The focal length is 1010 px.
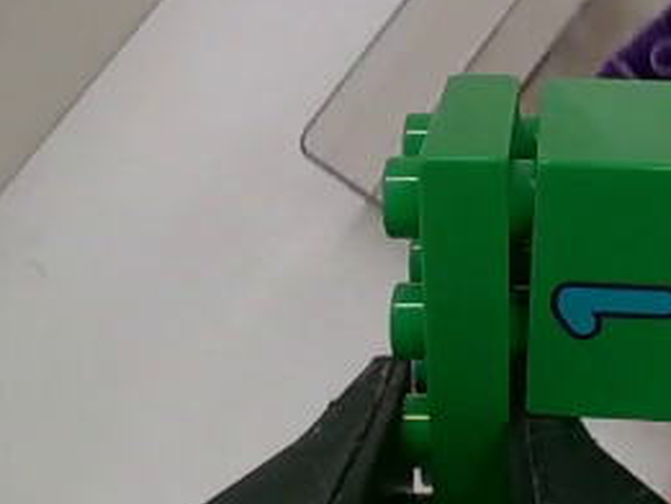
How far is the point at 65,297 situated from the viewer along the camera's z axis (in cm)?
55.5

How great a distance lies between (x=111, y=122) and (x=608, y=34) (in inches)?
11.61

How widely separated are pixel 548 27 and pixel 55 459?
1.042ft

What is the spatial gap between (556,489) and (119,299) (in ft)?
1.52

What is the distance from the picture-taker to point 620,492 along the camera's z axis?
0.292ft

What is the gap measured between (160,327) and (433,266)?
417 mm

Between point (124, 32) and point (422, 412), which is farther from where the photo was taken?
point (124, 32)

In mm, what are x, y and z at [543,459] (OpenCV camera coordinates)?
(21, 21, 99)

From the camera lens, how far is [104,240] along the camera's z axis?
1.825ft

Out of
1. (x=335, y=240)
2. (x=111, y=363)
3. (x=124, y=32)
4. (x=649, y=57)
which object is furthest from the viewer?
(x=124, y=32)

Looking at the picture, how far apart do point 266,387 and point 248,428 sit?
20 mm

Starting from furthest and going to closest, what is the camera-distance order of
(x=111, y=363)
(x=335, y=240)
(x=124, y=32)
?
1. (x=124, y=32)
2. (x=111, y=363)
3. (x=335, y=240)

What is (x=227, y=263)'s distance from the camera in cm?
50.7

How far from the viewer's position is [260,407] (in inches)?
18.37

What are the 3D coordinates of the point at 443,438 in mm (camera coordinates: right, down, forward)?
(13, 22, 119)

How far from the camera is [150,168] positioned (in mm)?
558

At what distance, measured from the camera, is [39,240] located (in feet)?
1.91

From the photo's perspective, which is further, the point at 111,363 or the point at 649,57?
the point at 111,363

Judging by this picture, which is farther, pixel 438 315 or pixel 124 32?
pixel 124 32

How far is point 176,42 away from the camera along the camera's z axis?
0.58m

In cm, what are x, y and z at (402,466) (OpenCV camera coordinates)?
(0.8, 2.5, 11.8)

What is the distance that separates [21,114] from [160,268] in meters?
0.14

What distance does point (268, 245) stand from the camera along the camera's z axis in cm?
49.8
